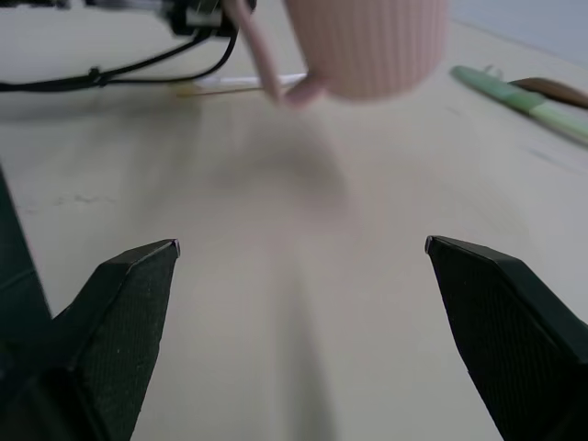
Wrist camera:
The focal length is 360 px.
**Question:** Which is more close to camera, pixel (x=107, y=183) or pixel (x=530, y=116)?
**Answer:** pixel (x=107, y=183)

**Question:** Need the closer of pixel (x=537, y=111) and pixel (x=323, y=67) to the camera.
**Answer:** pixel (x=323, y=67)

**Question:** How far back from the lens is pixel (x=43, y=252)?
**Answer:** about 19 cm

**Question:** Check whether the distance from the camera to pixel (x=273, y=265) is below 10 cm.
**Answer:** no

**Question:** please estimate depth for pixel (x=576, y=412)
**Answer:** about 5 cm

